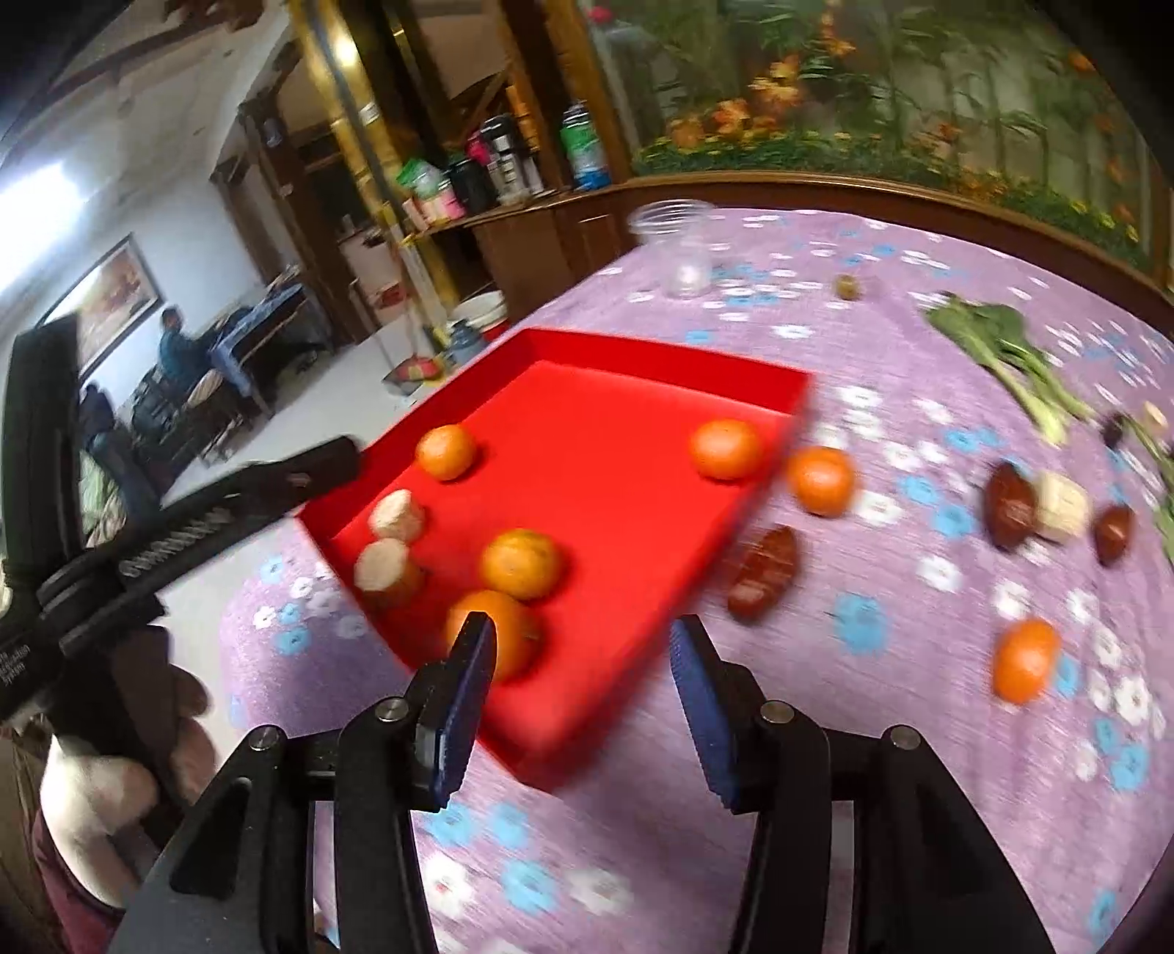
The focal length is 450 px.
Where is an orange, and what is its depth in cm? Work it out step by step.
Location: (519, 564)
Opposite edges: (486, 548), (558, 579)
Apparent size = √((558 − 486)² + (579 − 548)²) = 78 px
Actual size ≈ 3.4 cm
Depth = focal length × actual size / apparent size = 450 × 3.4 / 78 = 19.6 cm
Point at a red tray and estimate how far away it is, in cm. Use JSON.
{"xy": [580, 425], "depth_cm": 28.4}
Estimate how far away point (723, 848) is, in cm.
11.2
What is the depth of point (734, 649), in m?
0.162
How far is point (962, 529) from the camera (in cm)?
15.7
